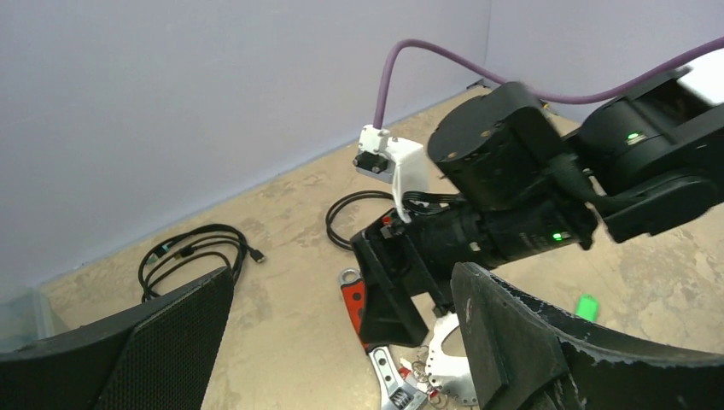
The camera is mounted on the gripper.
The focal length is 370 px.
**Question:** How far does the camera sit from the spot at pixel <444, 95>?
**Answer:** 0.946 m

**Question:** Looking at this photo, is the spot at pixel <416, 332> or the spot at pixel <178, 263> farther from where the picture was taken?
**Answer:** The spot at pixel <178, 263>

**Question:** what depth is the spot at pixel <248, 93> at
**Answer:** 0.668 m

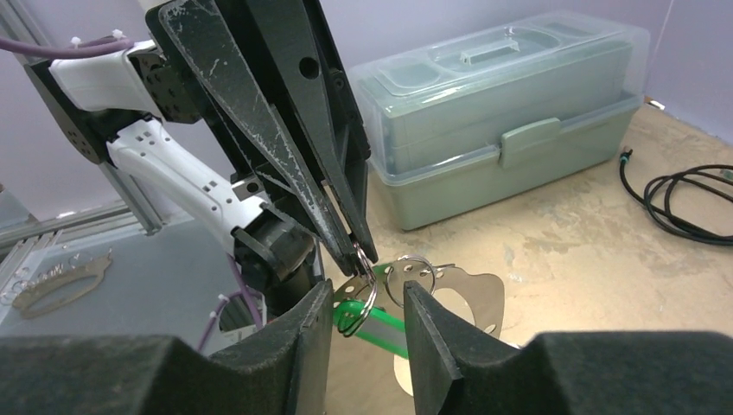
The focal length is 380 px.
**Question:** How far does the camera sit from the spot at pixel <433, 122>?
**Answer:** 0.487 m

**Question:** Looking at this photo, is the spot at pixel <442, 20> or the spot at pixel <225, 54> farther from where the picture was taken?
**Answer:** The spot at pixel <442, 20>

**Question:** what depth is the spot at pixel <517, 105> at
**Answer:** 0.507 m

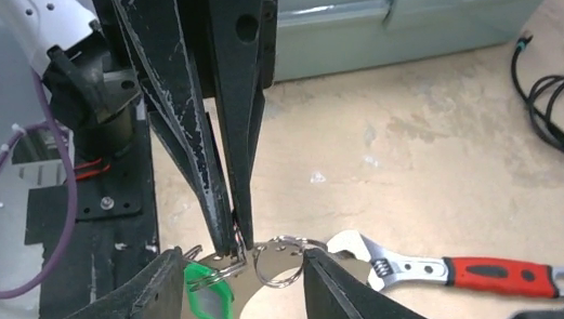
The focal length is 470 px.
**Question:** How far does the camera sit from the spot at pixel <496, 264>?
**Answer:** 0.475 m

**Question:** Looking at this photo, is the spot at pixel <90, 109> or the spot at pixel <361, 185> farther from where the picture was taken?
**Answer:** The spot at pixel <361, 185>

**Question:** what depth is the spot at pixel <542, 278> at
**Answer:** 0.472 m

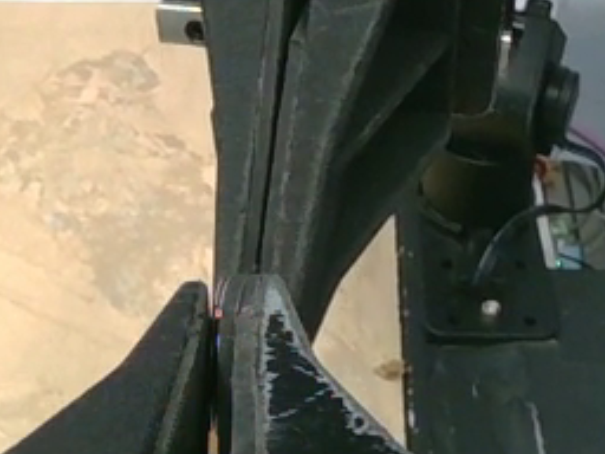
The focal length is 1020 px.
**Question:** How far does the camera sit from the spot at pixel <152, 93>?
**Answer:** 0.705 m

**Question:** Looking at this photo, is the spot at pixel <599, 398> or the spot at pixel <296, 351> farther from where the picture was taken?
**Answer:** The spot at pixel <599, 398>

**Question:** what depth is the spot at pixel <20, 334> at
**Answer:** 0.553 m

